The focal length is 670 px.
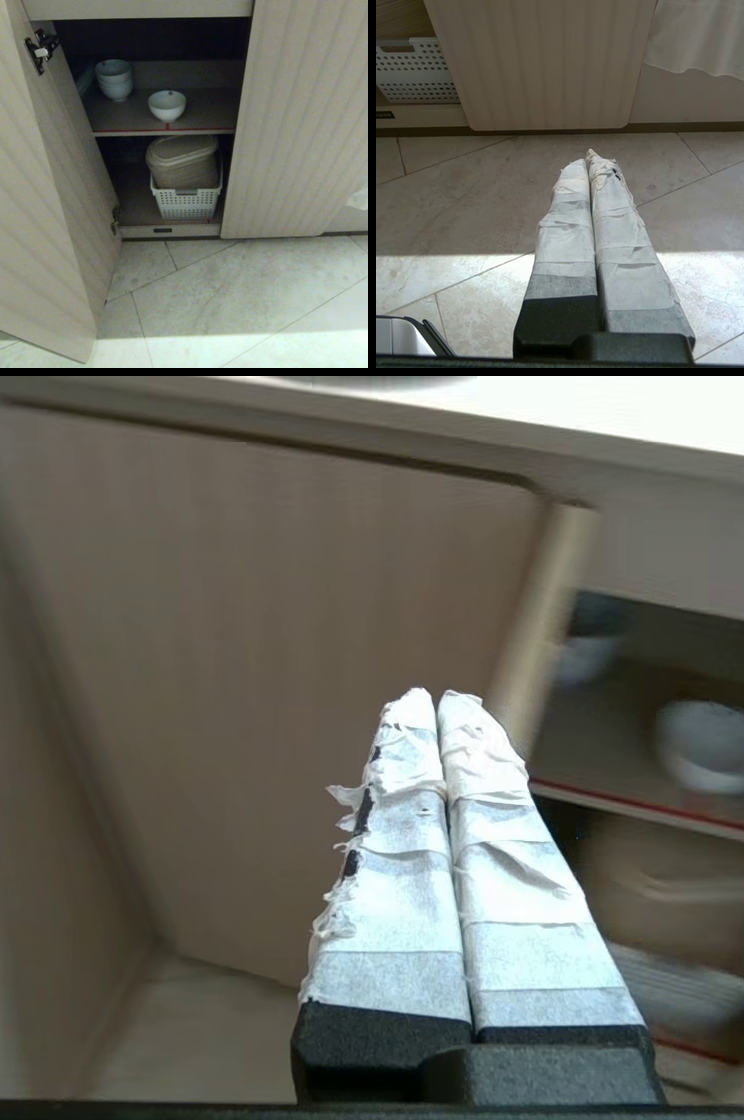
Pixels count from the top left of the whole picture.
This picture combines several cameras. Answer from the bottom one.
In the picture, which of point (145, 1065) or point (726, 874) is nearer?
point (726, 874)

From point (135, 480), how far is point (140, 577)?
0.261 ft

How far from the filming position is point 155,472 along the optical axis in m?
0.46

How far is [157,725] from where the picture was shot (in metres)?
0.65

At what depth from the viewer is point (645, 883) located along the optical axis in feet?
2.64

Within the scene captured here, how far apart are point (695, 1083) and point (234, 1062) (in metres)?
0.69

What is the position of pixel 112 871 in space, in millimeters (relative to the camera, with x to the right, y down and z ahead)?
(-360, 171, 926)

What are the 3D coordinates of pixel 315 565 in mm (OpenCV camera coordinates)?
(-40, -129, 473)

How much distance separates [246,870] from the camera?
81.2 cm

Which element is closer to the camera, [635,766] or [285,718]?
[285,718]

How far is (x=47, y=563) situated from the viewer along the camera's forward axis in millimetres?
547

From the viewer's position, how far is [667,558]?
17.00 inches

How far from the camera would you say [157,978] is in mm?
1113

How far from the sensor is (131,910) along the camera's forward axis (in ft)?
3.32

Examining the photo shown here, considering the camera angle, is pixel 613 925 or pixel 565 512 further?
pixel 613 925

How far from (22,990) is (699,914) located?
83.4 cm

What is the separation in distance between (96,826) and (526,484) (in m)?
0.68
